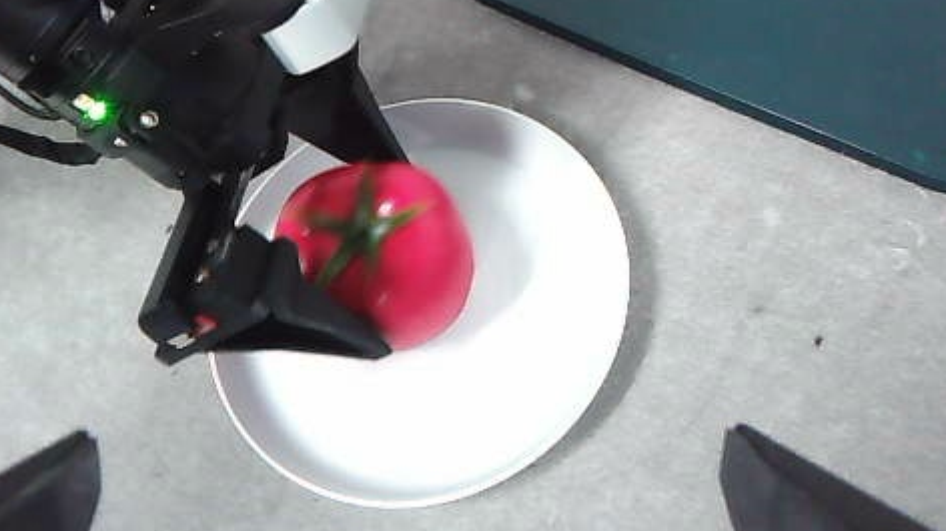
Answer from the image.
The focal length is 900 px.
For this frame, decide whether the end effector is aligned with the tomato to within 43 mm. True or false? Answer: false
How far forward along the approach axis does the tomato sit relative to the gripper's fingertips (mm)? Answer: 210 mm
